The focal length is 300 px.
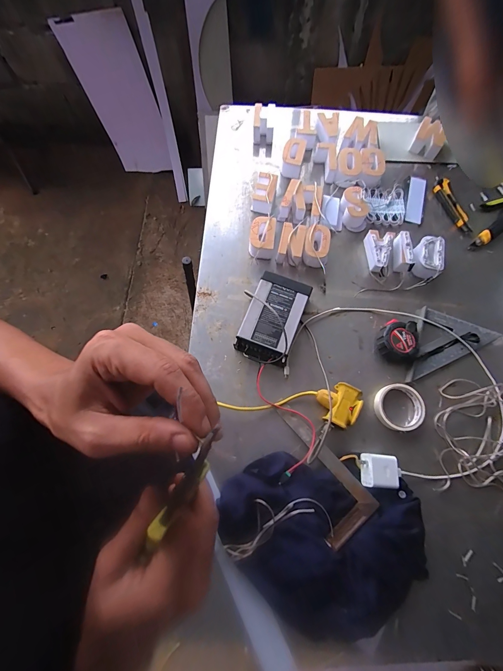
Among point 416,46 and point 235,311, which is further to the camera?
point 416,46

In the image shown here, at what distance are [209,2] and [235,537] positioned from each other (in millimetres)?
1726

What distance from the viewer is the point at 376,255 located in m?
0.671

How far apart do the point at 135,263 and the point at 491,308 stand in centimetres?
149.7

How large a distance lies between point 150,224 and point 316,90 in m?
1.048

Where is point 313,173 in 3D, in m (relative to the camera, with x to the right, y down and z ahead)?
(0.168, -0.435, 0.809)

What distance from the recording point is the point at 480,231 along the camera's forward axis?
74.2cm

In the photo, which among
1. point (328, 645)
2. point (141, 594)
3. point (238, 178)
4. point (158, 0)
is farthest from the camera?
point (158, 0)

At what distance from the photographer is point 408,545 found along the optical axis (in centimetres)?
49.5

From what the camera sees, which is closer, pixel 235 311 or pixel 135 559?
pixel 135 559

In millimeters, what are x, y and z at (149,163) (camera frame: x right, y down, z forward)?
(-585, -984, 1725)

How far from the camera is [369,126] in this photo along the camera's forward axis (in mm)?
791

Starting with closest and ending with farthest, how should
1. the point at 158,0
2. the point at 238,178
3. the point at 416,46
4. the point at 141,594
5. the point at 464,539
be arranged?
the point at 141,594
the point at 464,539
the point at 238,178
the point at 158,0
the point at 416,46

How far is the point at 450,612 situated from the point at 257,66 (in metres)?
1.894

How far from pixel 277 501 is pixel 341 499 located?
113mm

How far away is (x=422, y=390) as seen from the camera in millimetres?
633

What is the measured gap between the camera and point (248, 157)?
31.87 inches

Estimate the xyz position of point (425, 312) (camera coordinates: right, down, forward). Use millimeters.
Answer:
(395, -53, 682)

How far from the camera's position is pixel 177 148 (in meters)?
1.569

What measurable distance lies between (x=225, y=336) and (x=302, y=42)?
141.0cm

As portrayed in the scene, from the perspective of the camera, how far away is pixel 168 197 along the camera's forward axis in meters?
1.670

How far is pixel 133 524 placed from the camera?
20.9 centimetres
